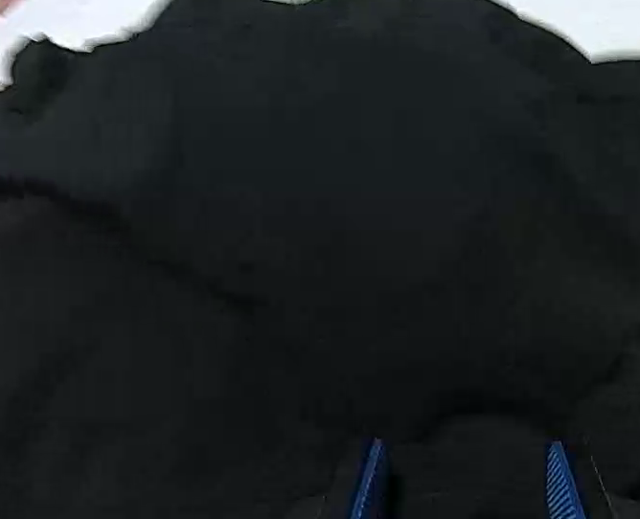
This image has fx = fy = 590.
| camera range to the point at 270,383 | 13 centimetres. |
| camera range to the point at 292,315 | 13 centimetres. |
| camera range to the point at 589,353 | 12 centimetres. |
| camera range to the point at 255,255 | 14 centimetres. |
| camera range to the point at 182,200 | 15 centimetres. |
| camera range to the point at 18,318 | 15 centimetres. |
